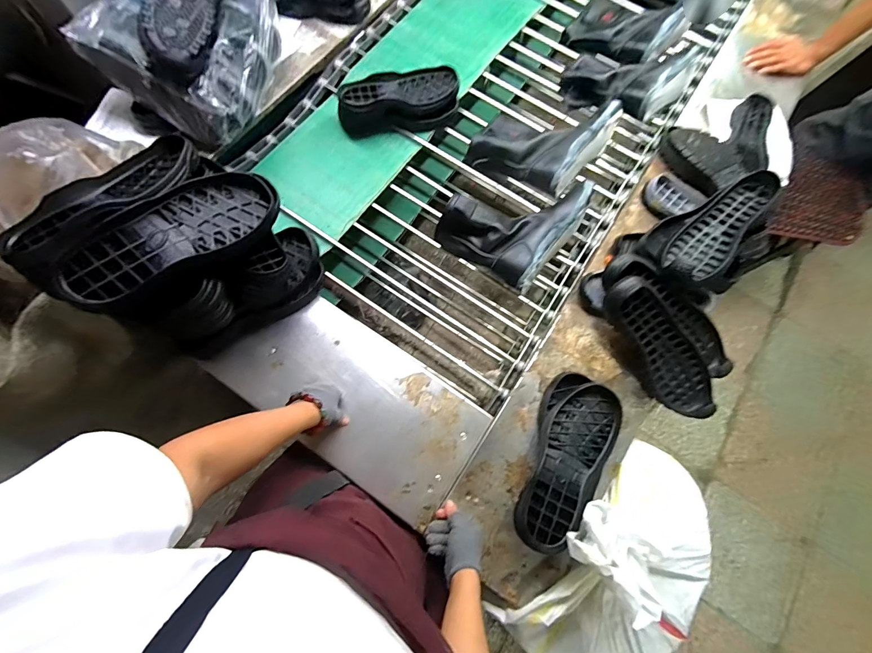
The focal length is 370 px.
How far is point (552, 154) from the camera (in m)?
0.831
